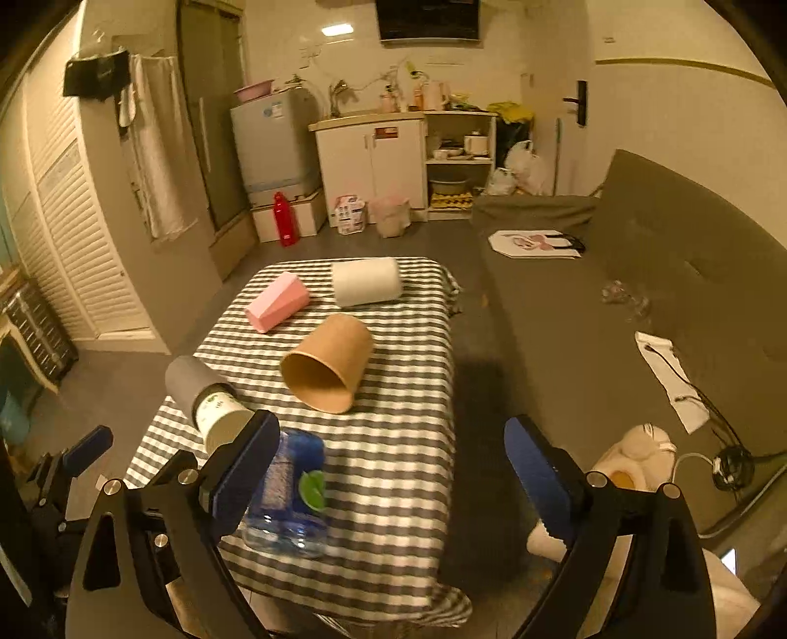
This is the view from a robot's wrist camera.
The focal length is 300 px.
Q1. What is the maximum extent of the brown paper cup, in centimeters? Leave out the unit.
A1. 11.6

